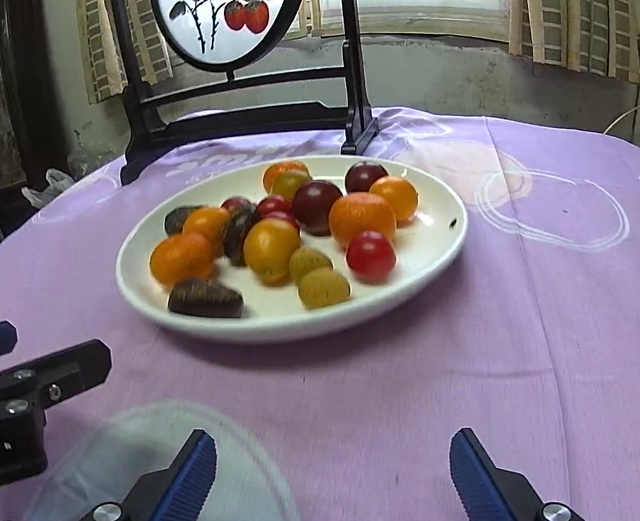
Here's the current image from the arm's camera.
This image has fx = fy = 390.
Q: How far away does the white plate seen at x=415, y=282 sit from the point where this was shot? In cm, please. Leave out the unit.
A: 19.3
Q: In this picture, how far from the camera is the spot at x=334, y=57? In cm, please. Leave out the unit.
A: 101.8
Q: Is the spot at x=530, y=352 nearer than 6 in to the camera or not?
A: no
